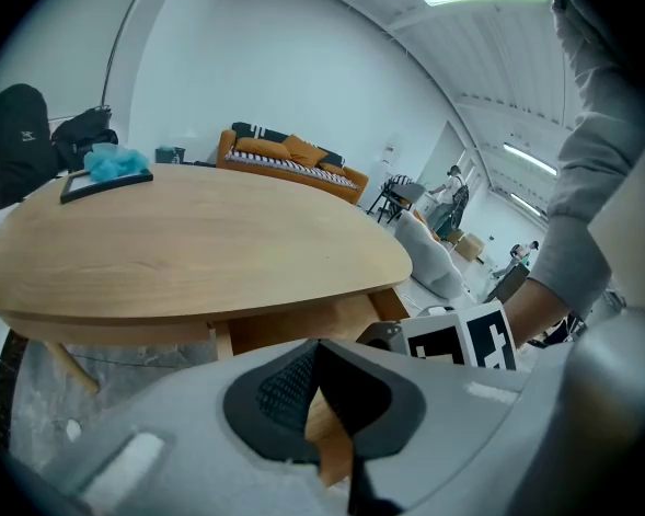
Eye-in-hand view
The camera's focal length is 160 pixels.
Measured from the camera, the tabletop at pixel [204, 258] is seven inches away.
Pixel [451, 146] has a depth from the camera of one hundred thirteen inches.
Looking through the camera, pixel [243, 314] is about six inches away.
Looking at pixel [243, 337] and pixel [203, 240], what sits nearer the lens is pixel [203, 240].
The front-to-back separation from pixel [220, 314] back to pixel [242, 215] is five inches.
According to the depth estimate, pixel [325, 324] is twelve inches from the camera.
